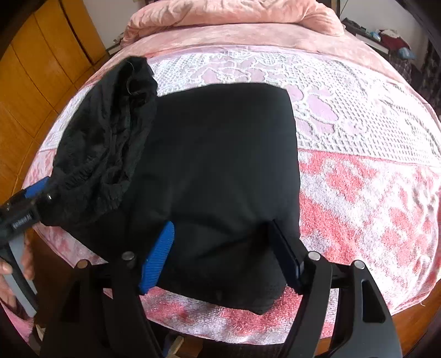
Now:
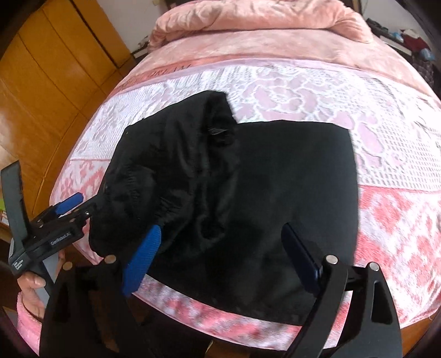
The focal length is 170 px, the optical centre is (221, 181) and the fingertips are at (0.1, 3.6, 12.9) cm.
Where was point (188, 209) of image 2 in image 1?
[101, 161]
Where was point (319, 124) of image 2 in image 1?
[251, 84]
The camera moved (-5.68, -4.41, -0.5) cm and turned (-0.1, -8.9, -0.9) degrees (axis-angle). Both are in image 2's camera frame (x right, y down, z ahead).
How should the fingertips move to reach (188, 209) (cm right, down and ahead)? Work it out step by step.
Match in image 1: (101, 161)
Lens distortion: too large to triangulate
Depth ≈ 16.1 cm
Right of the camera = (x − centre x) × depth ÷ focal length = (188 − 221) × 16.1 ÷ 170 = -3.1 cm
Down from the camera = (y − centre y) × depth ÷ focal length = (209 − 181) × 16.1 ÷ 170 = 2.7 cm
Offset = (right, down, depth) − fingertips = (-3.1, 2.7, 16.1) − (0.1, 3.6, 12.9) = (-3.2, -0.9, 3.2) cm
Would closing now pinch that exact spot? no
